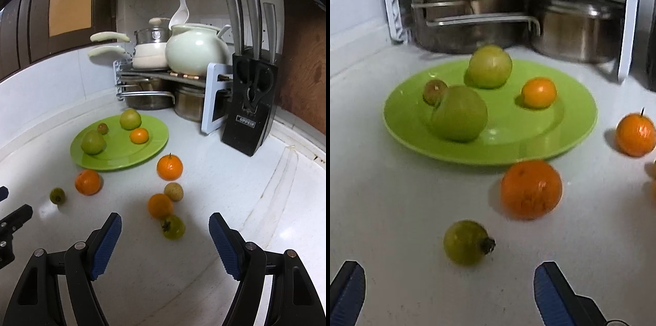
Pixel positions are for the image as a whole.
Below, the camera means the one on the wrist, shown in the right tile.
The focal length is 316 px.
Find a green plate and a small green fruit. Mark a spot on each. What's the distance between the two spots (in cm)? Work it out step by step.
Green plate: pixel (571, 125), depth ~ 27.5 cm
Small green fruit: pixel (466, 243), depth ~ 18.2 cm
Difference across the image ~ 13.7 cm
Depth difference = 27.5 - 18.2 = 9.3 cm
Total distance = sqrt(difference across the image**2 + depth difference**2) = sqrt(13.7**2 + 9.3**2) = 16.6 cm
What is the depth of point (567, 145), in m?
0.245
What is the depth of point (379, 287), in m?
0.189
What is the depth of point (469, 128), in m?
0.264
